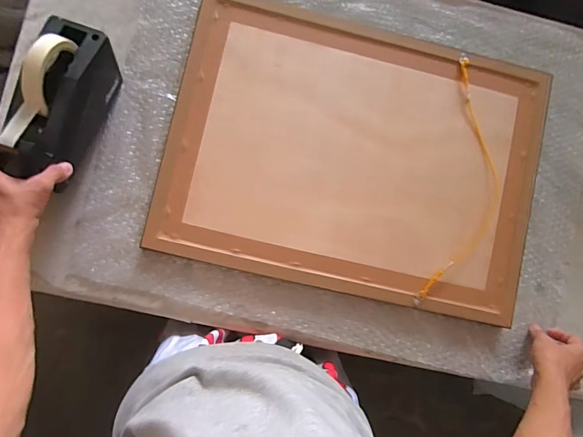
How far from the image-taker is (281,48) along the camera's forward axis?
63.2 cm

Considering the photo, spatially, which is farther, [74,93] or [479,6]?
[479,6]

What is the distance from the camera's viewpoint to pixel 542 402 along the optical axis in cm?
48.0

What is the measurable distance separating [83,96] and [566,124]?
74.0 cm

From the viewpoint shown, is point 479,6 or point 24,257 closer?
point 24,257

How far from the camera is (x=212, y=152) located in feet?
2.002

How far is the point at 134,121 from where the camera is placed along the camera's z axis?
0.618 metres

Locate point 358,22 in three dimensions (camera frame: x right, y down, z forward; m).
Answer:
(0.107, -0.311, 0.671)

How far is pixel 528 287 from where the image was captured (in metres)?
0.626

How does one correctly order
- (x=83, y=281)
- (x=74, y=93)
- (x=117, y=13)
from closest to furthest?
(x=74, y=93)
(x=83, y=281)
(x=117, y=13)

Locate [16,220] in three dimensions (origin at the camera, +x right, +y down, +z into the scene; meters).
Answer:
(-0.304, 0.004, 0.451)

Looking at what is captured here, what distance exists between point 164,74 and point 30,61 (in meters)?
0.192

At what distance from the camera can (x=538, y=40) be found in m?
0.695

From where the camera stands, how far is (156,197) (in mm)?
594

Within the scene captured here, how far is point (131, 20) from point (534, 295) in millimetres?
759

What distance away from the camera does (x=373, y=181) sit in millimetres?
636

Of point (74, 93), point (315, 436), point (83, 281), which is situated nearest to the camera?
point (315, 436)

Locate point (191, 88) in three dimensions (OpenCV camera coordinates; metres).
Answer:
(-0.148, -0.192, 0.619)

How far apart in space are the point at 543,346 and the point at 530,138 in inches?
12.70

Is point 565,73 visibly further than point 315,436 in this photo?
Yes

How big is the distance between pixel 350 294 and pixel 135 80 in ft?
1.506

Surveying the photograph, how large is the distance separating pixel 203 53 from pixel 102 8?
0.173 m

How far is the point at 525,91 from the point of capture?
0.662 m
